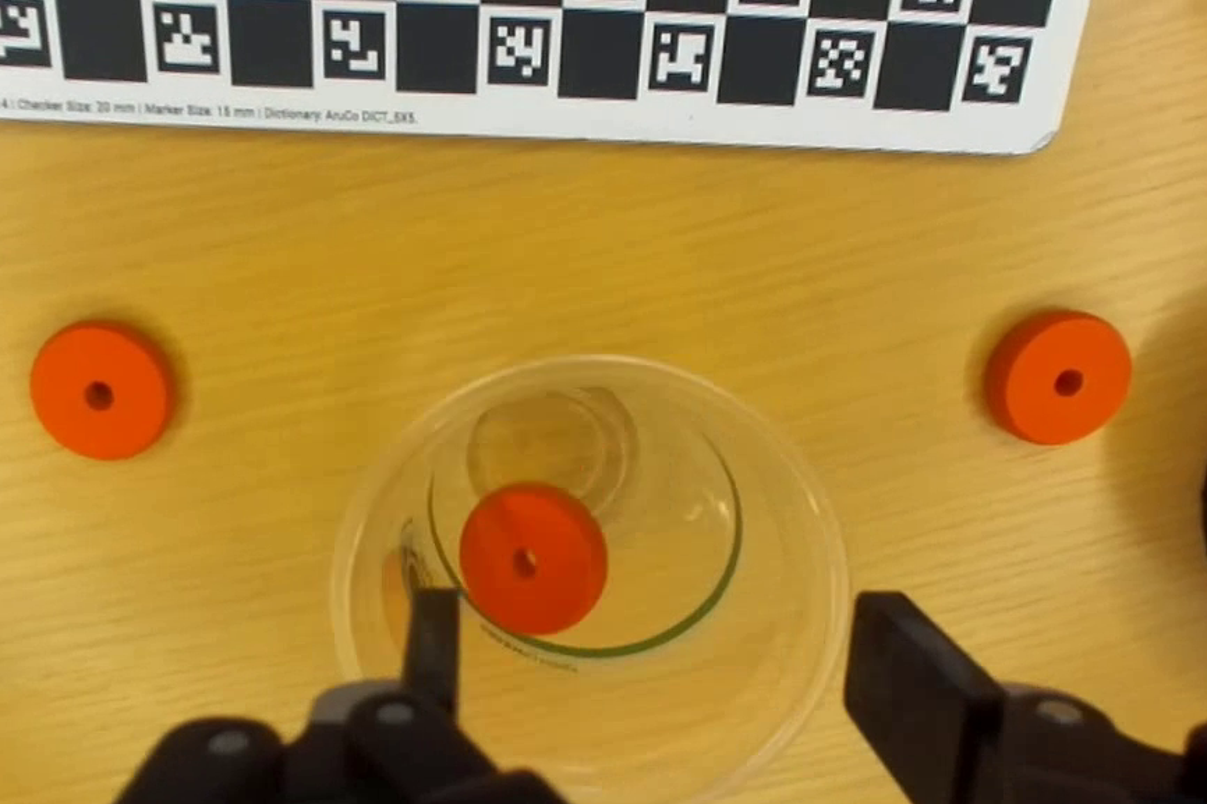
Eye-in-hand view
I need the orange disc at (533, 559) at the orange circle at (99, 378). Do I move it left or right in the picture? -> Left
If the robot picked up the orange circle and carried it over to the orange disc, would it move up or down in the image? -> Down
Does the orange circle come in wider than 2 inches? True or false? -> False
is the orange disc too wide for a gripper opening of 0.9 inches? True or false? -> True
